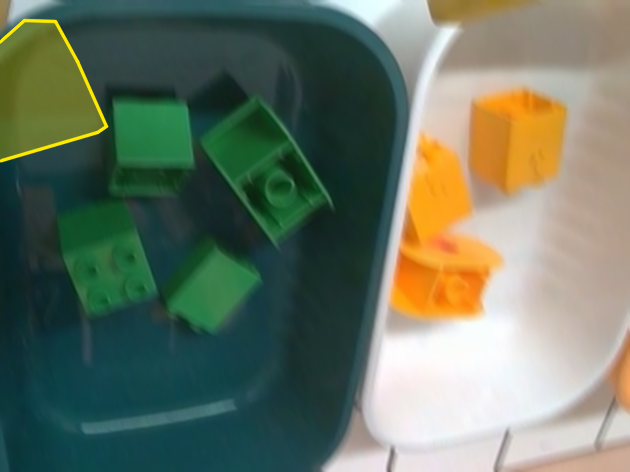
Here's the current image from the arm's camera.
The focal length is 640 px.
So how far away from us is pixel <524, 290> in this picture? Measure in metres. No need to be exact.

~0.41 m

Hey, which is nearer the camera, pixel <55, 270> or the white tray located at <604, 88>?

pixel <55, 270>

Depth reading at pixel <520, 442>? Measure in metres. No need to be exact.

~0.51 m

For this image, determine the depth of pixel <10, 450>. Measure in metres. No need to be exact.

~0.26 m

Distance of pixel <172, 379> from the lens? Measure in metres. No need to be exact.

~0.34 m

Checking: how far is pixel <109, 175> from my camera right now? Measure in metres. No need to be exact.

~0.27 m

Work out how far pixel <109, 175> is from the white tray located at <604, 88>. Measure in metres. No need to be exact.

~0.26 m

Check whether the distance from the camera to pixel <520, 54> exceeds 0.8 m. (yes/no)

no

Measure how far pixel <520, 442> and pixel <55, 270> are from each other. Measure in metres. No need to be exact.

~0.38 m

